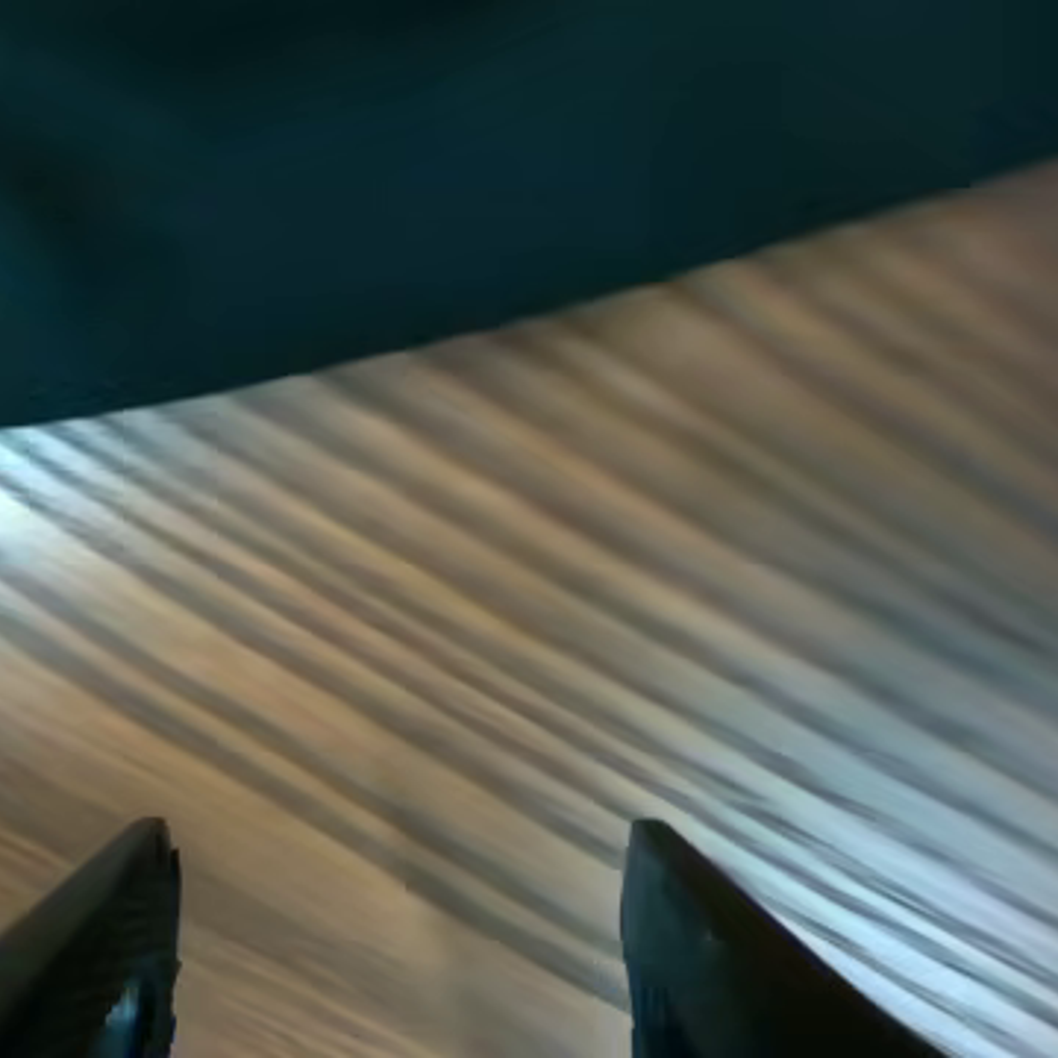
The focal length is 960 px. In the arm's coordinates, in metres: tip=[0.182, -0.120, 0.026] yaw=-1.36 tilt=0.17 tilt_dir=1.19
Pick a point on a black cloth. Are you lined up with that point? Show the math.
Black cloth: at (57, 207)
Where the gripper would land: (442, 673)
Offset right in the picture ≈ -0.047 m
Offset up in the picture ≈ 0.060 m
Picture right, in the arm's axes = (cos(yaw), sin(yaw)) = (cos(-1.36), sin(-1.36)) = (0.209, -0.978)
Picture up, in the arm's axes = (-sin(yaw), cos(yaw)) = (0.978, 0.209)
Move = offset right · picture right + offset up · picture up = -0.047 · (0.209, -0.978) + 0.060 · (0.978, 0.209) = (0.049, 0.059) m
New position = tip + move = (0.182, -0.120) + (0.049, 0.059) = (0.231, -0.061) m
Distance to move = √(0.049² + 0.059²) = 0.077 m
Lined up (within 0.02 m)? 0.077 ≥ 0.02, so no
